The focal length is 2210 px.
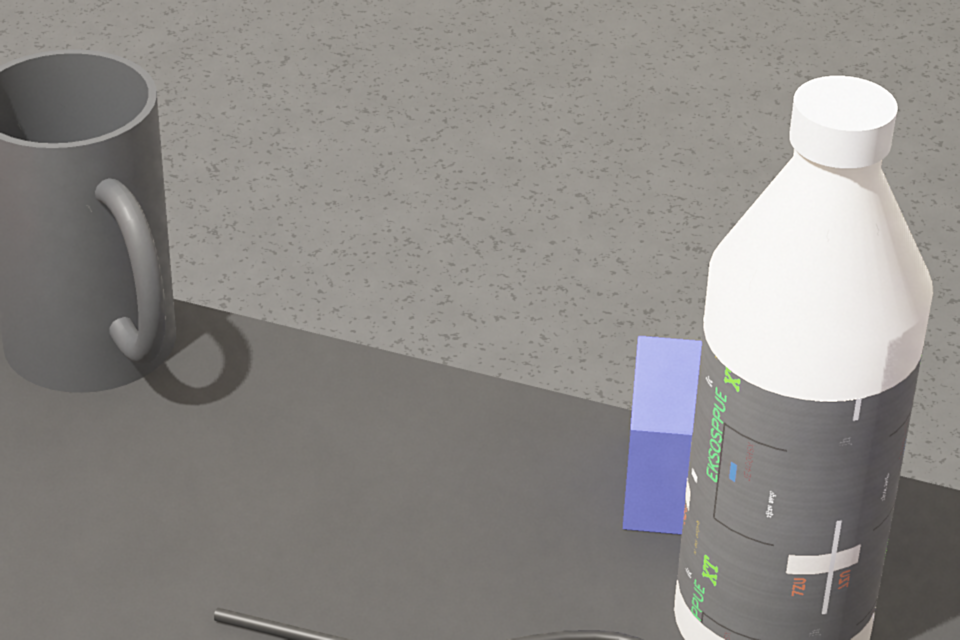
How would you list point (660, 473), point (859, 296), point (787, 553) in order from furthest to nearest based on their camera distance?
point (660, 473)
point (787, 553)
point (859, 296)

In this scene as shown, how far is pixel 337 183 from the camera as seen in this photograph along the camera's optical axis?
7.439ft

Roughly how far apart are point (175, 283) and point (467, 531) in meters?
1.35

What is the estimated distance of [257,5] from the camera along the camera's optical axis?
2.55 meters

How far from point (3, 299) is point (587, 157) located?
149.8 centimetres

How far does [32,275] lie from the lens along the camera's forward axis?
0.83 metres

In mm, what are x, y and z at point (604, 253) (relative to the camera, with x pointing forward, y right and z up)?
(2180, 123, 66)

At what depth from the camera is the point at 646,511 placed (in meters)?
0.80

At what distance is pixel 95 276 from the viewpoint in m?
0.83

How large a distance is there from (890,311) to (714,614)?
0.14 meters

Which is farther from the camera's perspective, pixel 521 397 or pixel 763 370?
pixel 521 397

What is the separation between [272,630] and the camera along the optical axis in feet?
2.50

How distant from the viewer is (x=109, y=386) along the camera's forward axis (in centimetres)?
86.8

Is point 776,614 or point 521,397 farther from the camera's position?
point 521,397

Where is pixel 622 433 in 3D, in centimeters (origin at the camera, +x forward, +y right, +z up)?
(85.4, 5.5, -4.4)

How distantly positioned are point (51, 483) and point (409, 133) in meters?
1.54

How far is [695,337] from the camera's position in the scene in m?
2.08
